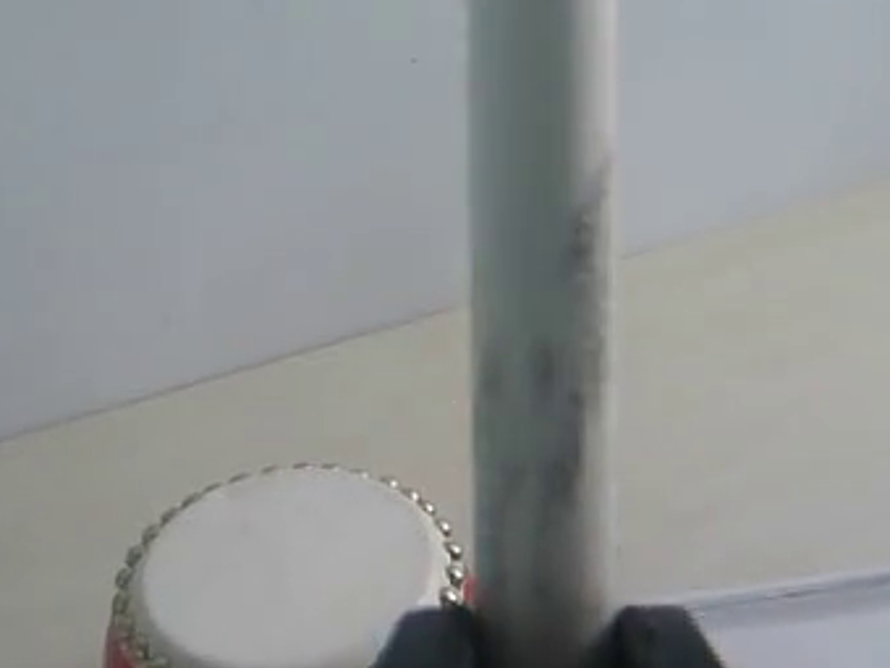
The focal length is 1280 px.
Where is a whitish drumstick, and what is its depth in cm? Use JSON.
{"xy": [540, 182], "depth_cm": 10.2}
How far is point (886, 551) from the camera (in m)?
0.616
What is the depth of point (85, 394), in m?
0.689
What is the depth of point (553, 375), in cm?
10.3
